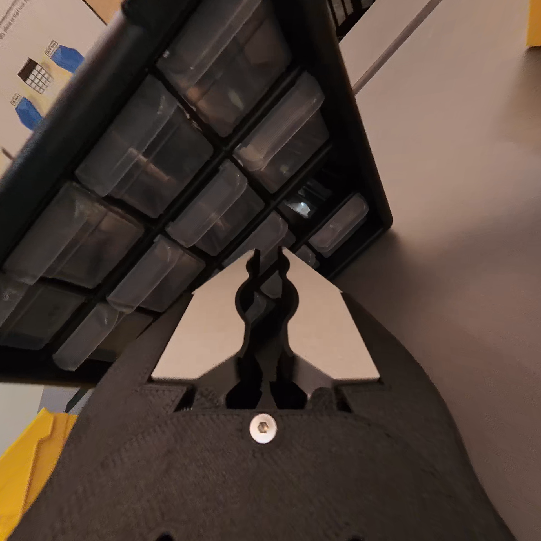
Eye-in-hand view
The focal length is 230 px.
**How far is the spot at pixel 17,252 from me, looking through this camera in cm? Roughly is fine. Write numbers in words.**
ten centimetres

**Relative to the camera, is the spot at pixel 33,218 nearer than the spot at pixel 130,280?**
yes

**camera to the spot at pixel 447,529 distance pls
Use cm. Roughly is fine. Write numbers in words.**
four centimetres

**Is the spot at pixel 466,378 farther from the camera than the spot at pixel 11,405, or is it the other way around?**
the spot at pixel 11,405

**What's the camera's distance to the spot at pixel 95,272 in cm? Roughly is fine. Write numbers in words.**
thirteen centimetres

